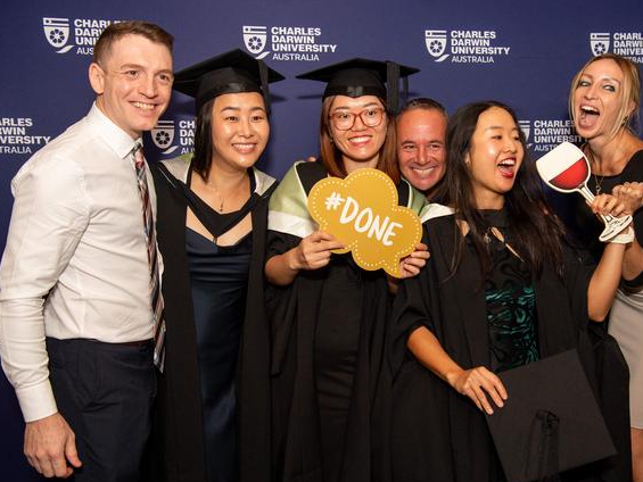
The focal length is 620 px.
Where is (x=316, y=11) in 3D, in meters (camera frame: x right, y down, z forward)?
(-0.02, -1.10, 3.00)

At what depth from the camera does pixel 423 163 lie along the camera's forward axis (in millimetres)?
2570

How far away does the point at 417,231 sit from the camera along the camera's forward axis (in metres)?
2.04

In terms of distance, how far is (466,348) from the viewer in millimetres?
2007

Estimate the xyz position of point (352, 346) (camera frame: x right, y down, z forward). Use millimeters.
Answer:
(111, 378, 2244)

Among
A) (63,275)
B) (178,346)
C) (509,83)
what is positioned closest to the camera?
(63,275)

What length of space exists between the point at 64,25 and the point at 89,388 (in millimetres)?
1776

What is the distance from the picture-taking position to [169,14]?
289 cm

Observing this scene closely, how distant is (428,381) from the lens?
212cm

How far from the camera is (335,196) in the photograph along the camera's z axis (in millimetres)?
2030

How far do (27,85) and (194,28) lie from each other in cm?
78

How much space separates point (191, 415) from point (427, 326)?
0.89 m

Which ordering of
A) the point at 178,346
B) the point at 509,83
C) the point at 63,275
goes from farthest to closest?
1. the point at 509,83
2. the point at 178,346
3. the point at 63,275

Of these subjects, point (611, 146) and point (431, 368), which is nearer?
point (431, 368)

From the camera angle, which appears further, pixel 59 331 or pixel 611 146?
pixel 611 146

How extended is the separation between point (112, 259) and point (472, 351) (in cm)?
115

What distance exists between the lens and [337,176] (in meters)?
2.39

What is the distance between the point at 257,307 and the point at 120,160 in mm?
709

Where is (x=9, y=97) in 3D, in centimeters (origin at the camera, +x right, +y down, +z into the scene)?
(-139, -64, 282)

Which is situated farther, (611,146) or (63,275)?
(611,146)

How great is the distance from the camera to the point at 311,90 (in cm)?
305

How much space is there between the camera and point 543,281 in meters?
2.04

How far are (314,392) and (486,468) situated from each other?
645 millimetres
